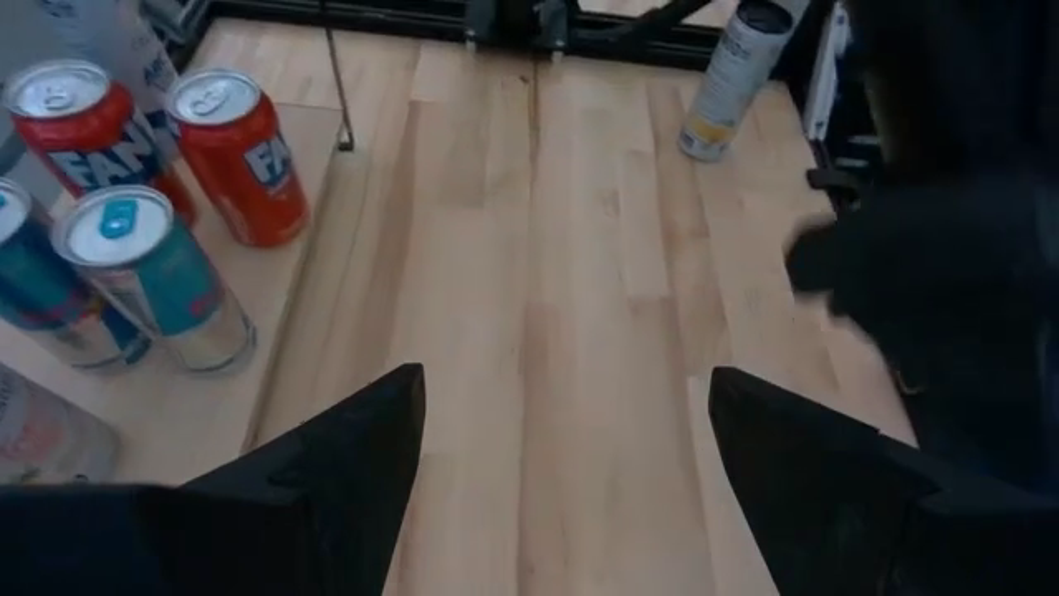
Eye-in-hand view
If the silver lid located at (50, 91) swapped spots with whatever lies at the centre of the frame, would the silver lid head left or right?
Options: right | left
right
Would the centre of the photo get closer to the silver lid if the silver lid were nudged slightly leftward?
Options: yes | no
no
